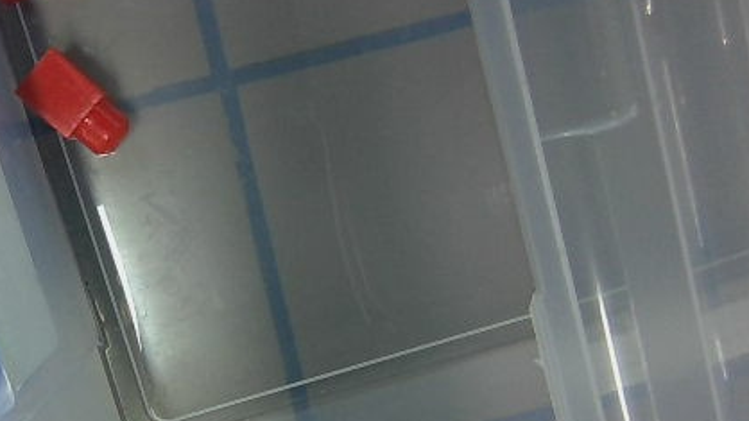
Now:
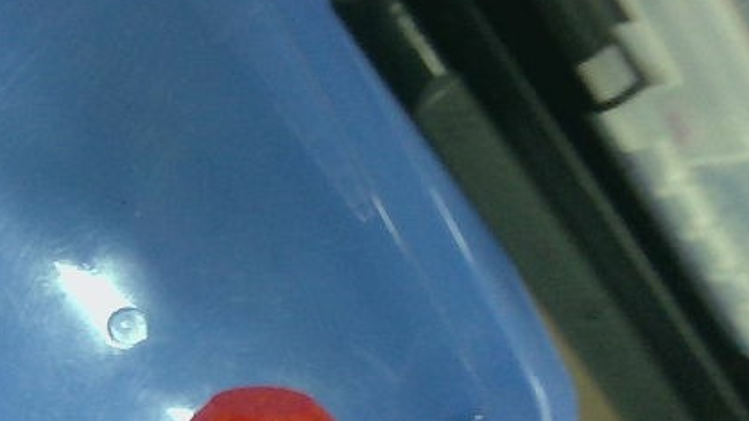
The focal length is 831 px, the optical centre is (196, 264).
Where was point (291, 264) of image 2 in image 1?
out of view
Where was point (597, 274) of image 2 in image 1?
out of view
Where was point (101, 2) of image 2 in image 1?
out of view
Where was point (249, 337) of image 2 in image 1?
out of view
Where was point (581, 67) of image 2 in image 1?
out of view
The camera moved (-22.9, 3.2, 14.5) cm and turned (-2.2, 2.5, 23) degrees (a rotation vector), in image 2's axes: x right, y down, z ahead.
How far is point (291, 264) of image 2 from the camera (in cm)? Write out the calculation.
Match in image 1: out of view, so can't triangulate
Depth by eye ≈ 32.0 cm
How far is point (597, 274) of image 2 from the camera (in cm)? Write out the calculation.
Match in image 1: out of view, so can't triangulate
Depth by eye ≈ 16.9 cm
